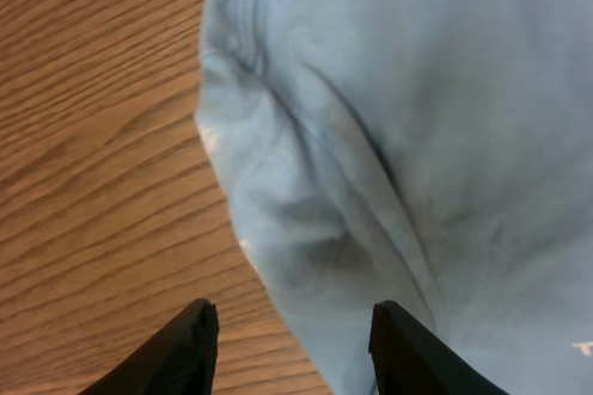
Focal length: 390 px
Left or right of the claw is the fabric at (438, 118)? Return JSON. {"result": "right"}
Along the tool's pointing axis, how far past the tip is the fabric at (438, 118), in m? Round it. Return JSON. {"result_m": 0.07}
